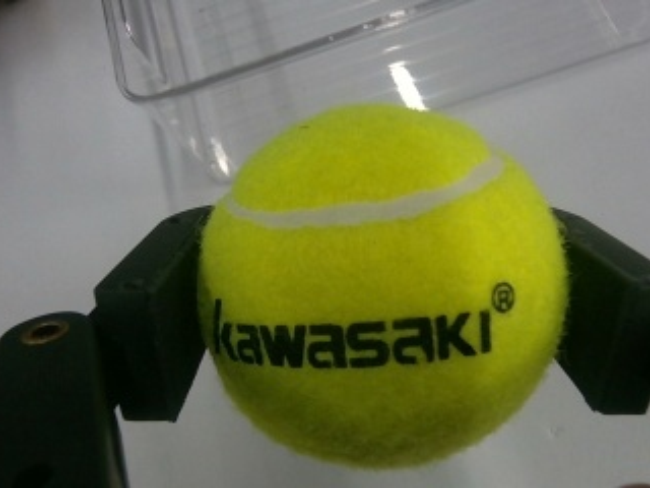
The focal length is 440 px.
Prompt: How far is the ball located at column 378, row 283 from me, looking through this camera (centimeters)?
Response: 6.5 centimeters.

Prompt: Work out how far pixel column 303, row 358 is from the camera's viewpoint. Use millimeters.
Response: About 67 millimeters from the camera.

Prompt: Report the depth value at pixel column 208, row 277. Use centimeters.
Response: About 8.0 centimeters from the camera.

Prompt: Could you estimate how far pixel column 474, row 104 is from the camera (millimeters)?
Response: The depth is 210 millimeters.

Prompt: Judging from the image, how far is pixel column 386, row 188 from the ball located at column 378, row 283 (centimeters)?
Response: Looks like 1.5 centimeters.

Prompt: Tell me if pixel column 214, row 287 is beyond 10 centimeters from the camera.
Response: no

